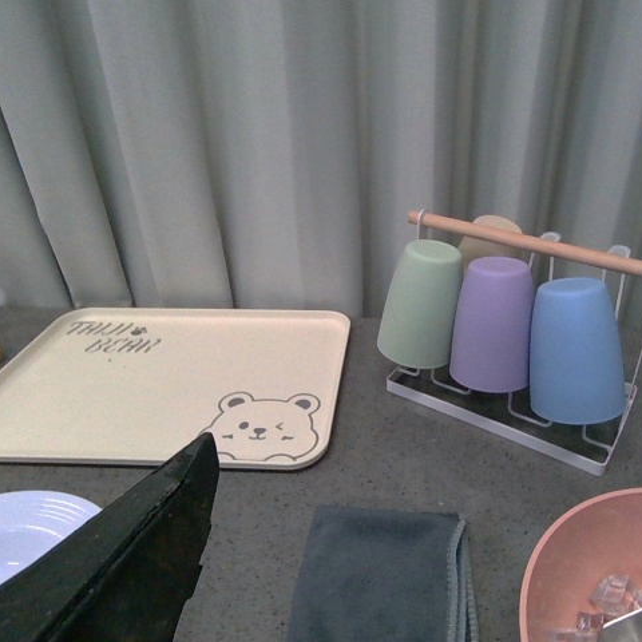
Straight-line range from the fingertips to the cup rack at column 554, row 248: 16.0 inches.
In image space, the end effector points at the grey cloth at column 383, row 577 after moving down.
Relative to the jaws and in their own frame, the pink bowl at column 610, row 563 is 5.3 inches to the right, 8.9 inches down and 5.5 inches forward.
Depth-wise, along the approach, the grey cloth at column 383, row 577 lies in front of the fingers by 6.3 inches.
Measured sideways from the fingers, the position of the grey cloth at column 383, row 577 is 0.3 inches to the left.
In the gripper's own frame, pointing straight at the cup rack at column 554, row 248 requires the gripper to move down.
